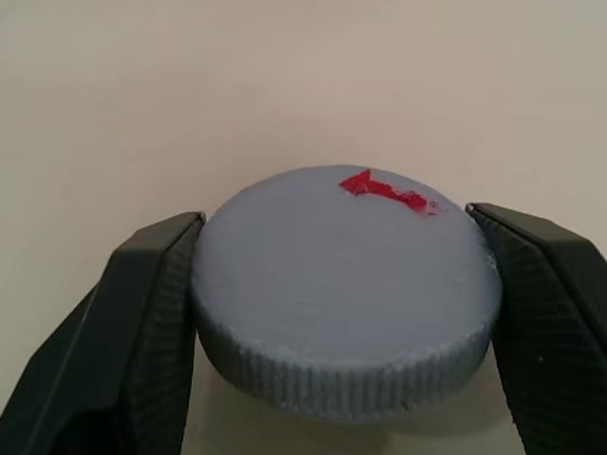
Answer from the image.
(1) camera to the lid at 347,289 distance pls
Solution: Roughly 8.1 cm.
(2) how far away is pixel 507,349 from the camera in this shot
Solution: The depth is 8.5 cm.
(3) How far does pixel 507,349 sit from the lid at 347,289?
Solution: approx 2.6 cm
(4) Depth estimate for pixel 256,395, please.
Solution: Roughly 7.7 cm from the viewpoint.
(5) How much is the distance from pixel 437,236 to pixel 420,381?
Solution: That's roughly 2.5 cm.
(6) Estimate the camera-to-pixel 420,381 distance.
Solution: It's 7.4 cm away.
